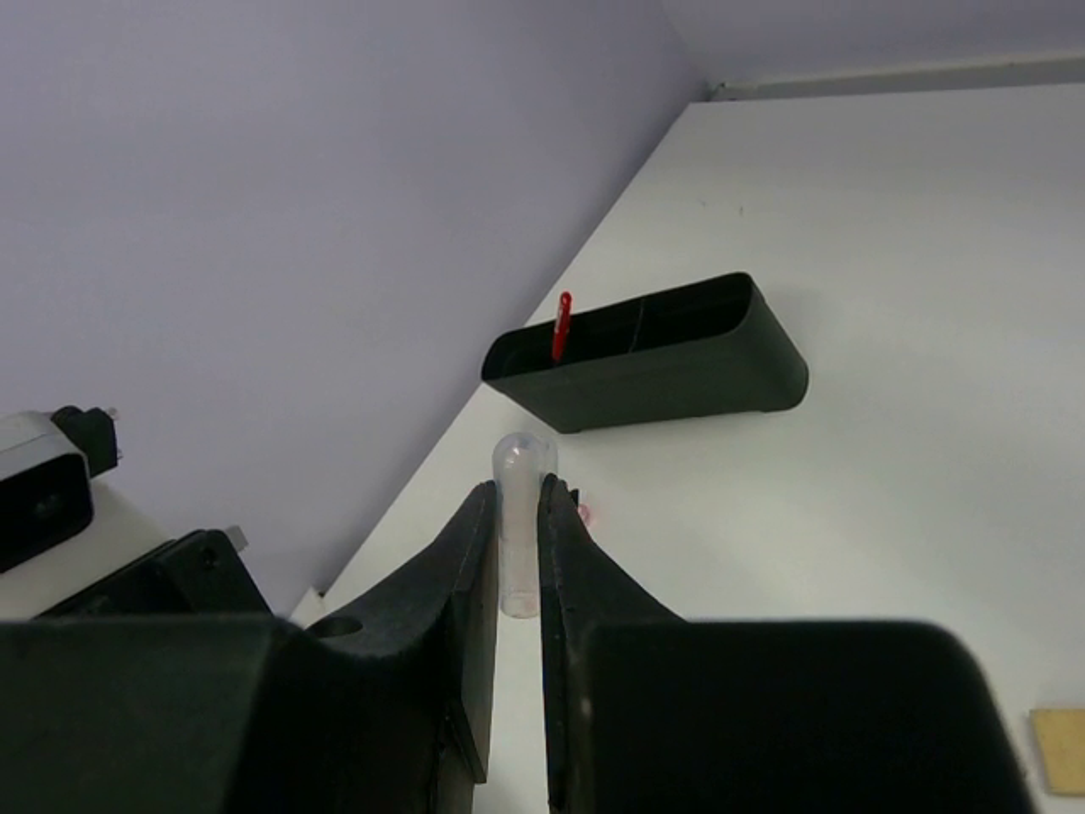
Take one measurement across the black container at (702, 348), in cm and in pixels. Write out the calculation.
Real span ≈ 9.8 cm
Opposite edges: (637, 298), (650, 422)
Span in the image = √((650 - 637)² + (422 - 298)²) = 125 px
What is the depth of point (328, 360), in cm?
66.2
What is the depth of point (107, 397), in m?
0.574
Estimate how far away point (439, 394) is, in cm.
73.8
